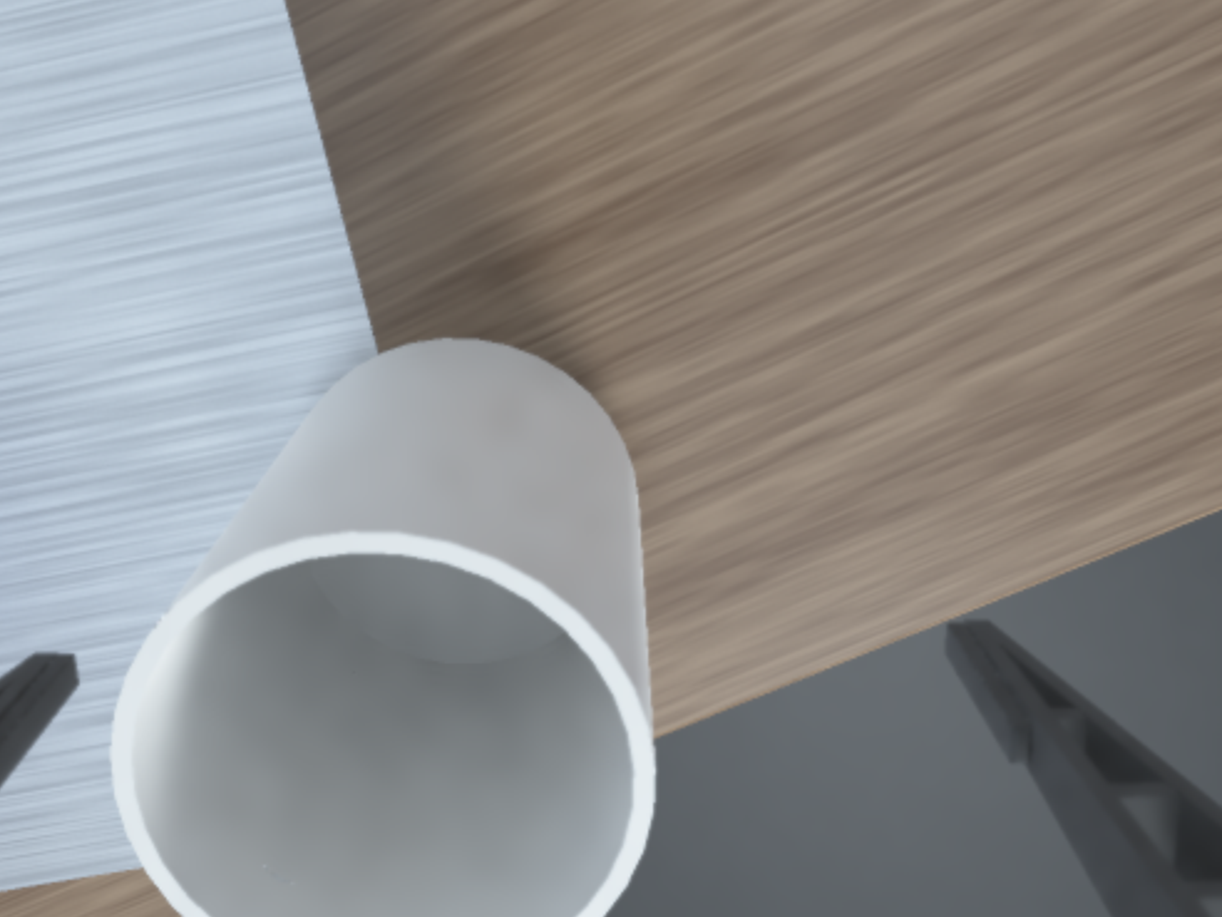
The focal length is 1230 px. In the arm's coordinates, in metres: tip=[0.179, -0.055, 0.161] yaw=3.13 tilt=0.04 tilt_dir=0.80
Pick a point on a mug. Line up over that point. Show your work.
Mug: pixel (403, 684)
Where the gripper would land: (555, 353)
Offset right in the picture ≈ -0.035 m
Offset up in the picture ≈ -0.068 m
Picture right, in the arm's axes = (cos(yaw), sin(yaw)) = (cos(3.13), sin(3.13)) = (-1.000, 0.012)
Picture up, in the arm's axes = (-sin(yaw), cos(yaw)) = (-0.012, -1.000)
Move = offset right · picture right + offset up · picture up = -0.035 · (-1.000, 0.012) + (-0.068) · (-0.012, -1.000) = (0.036, 0.068) m
Goal = tip + move = (0.179, -0.055) + (0.036, 0.068) = (0.215, 0.013) m
Length of the move = √(0.036² + 0.068²) = 0.077 m
Already lined up (within 0.02 m)? 0.077 ≥ 0.02, so no
